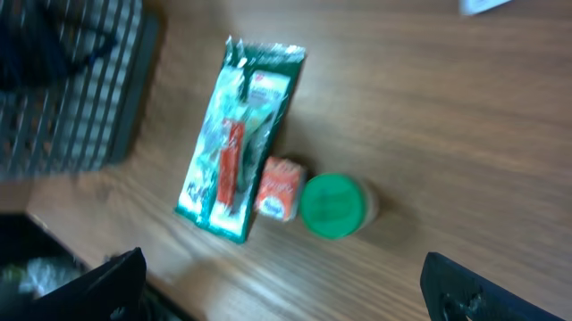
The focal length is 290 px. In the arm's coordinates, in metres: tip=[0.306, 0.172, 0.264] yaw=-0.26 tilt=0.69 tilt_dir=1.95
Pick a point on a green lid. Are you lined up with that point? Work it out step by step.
Green lid: pixel (332, 203)
Spot straight below the gripper: (387, 213)
Gap right in the picture ≈ -0.042 m
Gap up in the picture ≈ 0.013 m
Picture right, in the arm's axes = (cos(yaw), sin(yaw)) = (cos(-0.26), sin(-0.26)) = (0.966, -0.257)
Picture up, in the arm's axes = (-sin(yaw), cos(yaw)) = (0.257, 0.966)
Move = gap right · picture right + gap up · picture up = -0.042 · (0.966, -0.257) + 0.013 · (0.257, 0.966) = (-0.037, 0.023) m
Goal = tip + move = (0.306, 0.172) + (-0.037, 0.023) = (0.269, 0.195) m
Distance to move = √((-0.037)² + 0.023²) = 0.044 m
Lined up (within 0.02 m)? 0.044 ≥ 0.02, so no
